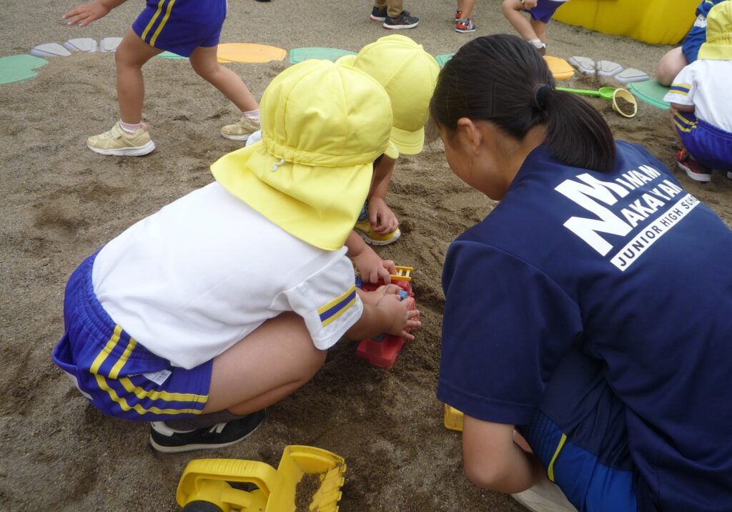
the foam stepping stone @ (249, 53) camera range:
2.78 metres
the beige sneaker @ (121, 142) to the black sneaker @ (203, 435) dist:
1.02 metres
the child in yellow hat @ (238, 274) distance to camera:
1.17 metres
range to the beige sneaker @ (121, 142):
2.05 metres
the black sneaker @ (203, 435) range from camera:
1.33 metres
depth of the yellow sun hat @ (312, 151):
1.18 metres
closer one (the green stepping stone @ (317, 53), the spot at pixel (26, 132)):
the spot at pixel (26, 132)
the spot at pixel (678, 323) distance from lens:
1.05 metres
